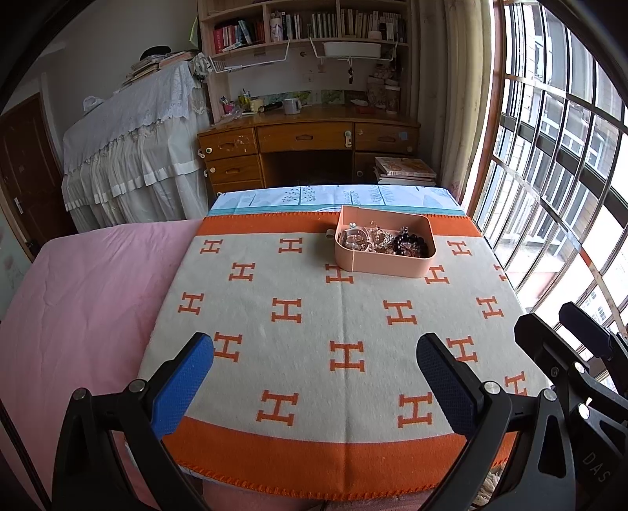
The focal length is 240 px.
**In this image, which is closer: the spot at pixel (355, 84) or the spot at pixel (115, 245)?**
The spot at pixel (115, 245).

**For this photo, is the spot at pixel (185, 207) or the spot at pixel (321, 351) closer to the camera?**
The spot at pixel (321, 351).

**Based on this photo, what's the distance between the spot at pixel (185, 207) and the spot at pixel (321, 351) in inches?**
Roughly 52.4 inches.

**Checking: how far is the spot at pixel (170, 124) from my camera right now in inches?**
Roughly 39.4 inches.

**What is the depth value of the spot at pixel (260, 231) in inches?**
Roughly 19.8 inches.

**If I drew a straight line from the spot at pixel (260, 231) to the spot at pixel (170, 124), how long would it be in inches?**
Roughly 43.6 inches.

